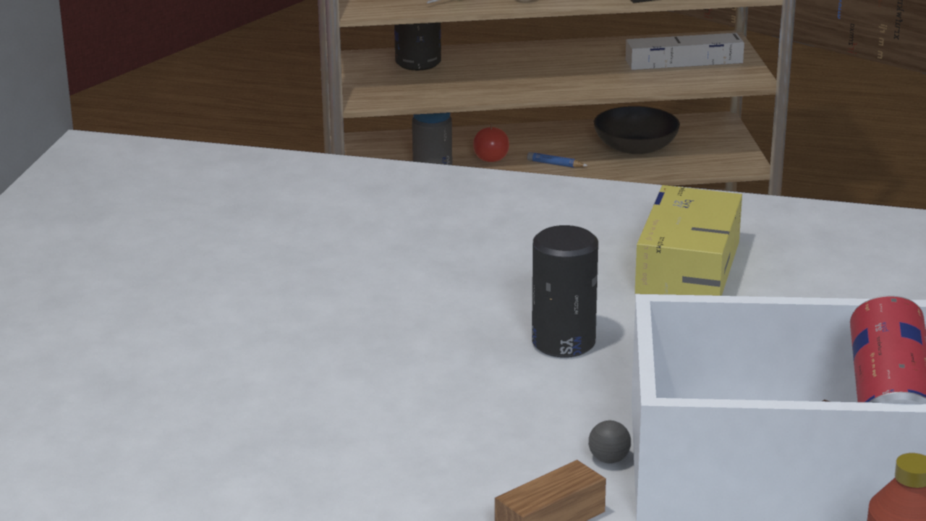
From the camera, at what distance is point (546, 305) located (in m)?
1.931

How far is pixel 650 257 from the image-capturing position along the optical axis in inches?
80.71

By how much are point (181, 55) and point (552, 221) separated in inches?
92.45

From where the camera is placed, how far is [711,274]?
2040 millimetres

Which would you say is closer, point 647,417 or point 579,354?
point 647,417

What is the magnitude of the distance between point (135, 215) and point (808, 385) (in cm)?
84.2

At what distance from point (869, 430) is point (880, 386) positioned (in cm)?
4.0

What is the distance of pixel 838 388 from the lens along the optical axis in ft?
6.053

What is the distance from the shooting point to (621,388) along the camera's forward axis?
190.3 centimetres

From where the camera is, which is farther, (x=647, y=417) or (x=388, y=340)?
(x=388, y=340)

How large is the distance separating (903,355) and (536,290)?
0.410m

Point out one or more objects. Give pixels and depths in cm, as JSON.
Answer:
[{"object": "can", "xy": [889, 351], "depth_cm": 167.7}, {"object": "ball", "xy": [609, 441], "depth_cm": 176.1}]

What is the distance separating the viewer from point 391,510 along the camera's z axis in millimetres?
1720

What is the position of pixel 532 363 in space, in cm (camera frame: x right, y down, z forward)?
(7.1, 10.4, 194.7)

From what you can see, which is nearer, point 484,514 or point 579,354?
point 484,514

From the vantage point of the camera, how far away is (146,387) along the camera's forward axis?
6.271 feet

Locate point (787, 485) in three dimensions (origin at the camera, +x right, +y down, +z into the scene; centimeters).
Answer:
(28.3, 19.6, 167.7)

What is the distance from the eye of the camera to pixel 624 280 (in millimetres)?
2104
